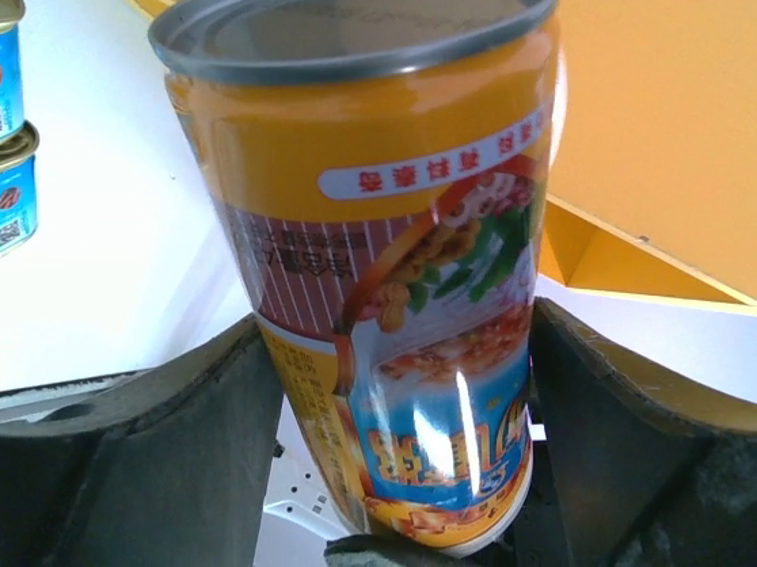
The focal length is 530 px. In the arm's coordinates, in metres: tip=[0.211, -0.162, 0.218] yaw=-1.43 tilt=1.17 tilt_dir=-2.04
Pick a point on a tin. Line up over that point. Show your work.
Tin: at (2, 7)
Where the gripper would land: left of the picture
Error right in the picture ~ 0.027 m
Error up in the picture ~ -0.010 m
Picture right, in the arm's axes = (cos(yaw), sin(yaw)) = (cos(-1.43), sin(-1.43)) = (0.140, -0.990)
Picture up, in the arm's axes = (-sin(yaw), cos(yaw)) = (0.990, 0.140)
Move = error right * picture right + error up * picture up = 0.027 * (0.140, -0.990) + (-0.010) * (0.990, 0.140) = (-0.006, -0.028) m
New position = tip + move = (0.211, -0.162) + (-0.006, -0.028) = (0.205, -0.190) m
Length of the move = sqrt((-0.006)**2 + (-0.028)**2) = 0.029 m
Lined up already (within 0.02 m)? 0.029 >= 0.02, so no
